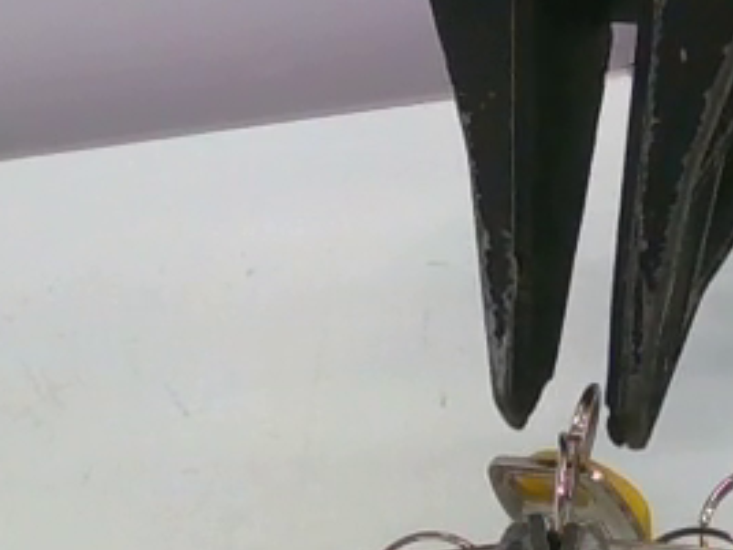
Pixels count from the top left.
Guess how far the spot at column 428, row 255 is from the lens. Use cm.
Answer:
Roughly 62.6 cm
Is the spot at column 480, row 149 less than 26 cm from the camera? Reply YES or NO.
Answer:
YES
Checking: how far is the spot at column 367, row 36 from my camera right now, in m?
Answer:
Roughly 0.811 m
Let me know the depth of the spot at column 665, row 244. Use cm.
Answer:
Roughly 15.0 cm
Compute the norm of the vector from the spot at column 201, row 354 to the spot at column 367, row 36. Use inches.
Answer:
Roughly 12.1 in
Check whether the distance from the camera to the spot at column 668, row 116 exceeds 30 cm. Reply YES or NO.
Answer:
NO
